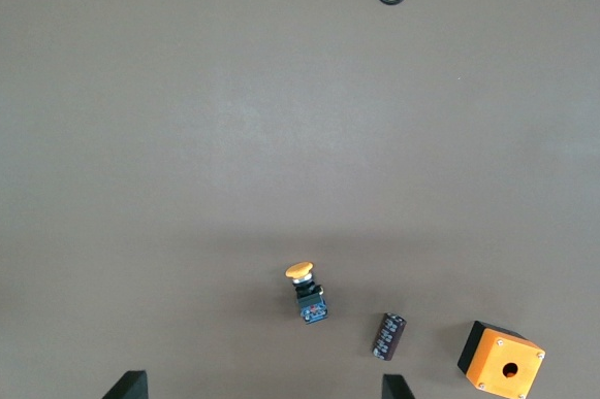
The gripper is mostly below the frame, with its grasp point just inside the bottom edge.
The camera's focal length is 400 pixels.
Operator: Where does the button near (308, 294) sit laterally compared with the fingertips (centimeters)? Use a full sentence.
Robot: With respect to the gripper tips, the lateral displacement of the button near (308, 294) is 3.3 centimeters right.
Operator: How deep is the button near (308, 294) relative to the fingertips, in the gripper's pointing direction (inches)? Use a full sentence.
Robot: Moving straight along its axis, the tool tip reaches the level of the button near (308, 294) after 14.8 inches.
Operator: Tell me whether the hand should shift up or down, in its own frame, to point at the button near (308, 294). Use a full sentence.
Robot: To aim directly at the button near (308, 294), the end effector must shift, in its own frame, down.
